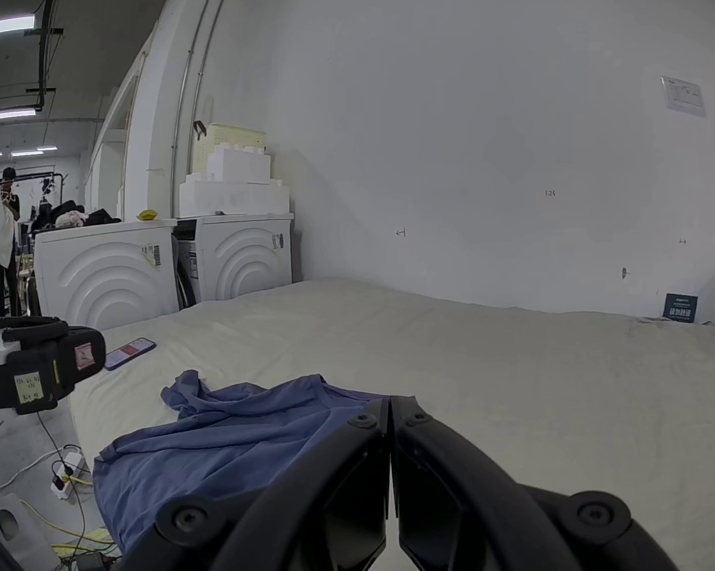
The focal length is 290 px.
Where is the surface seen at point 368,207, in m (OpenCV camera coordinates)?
(0.049, -0.376, 1.344)

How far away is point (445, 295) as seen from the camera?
120.9 cm

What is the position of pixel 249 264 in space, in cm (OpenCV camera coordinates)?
(-50.6, -9.6, 128.2)

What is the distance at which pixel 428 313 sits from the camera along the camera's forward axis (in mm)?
948

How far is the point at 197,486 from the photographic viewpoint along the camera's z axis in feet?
0.905

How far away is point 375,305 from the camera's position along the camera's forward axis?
102.0 cm

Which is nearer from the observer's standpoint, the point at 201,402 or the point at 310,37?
the point at 201,402

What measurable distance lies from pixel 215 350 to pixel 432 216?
38.26 inches

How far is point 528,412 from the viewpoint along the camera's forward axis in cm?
39.5

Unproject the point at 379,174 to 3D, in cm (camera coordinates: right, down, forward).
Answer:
(9.3, -52.4, 128.0)

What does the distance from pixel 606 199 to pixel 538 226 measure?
1.002 feet

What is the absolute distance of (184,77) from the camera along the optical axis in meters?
1.443

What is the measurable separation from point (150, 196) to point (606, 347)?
2344 mm

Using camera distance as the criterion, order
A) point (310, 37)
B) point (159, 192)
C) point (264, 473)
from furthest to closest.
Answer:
point (159, 192), point (310, 37), point (264, 473)

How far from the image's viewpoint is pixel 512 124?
0.906 meters

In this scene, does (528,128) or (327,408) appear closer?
(327,408)

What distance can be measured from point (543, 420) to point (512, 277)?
2.558 feet

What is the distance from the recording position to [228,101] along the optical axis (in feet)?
5.837

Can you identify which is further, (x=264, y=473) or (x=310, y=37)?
(x=310, y=37)

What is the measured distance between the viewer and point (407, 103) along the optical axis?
3.691 feet

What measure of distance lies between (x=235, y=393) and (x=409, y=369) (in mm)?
348

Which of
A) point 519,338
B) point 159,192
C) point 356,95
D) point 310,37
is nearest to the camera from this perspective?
point 519,338

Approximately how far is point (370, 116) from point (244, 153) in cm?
63.2
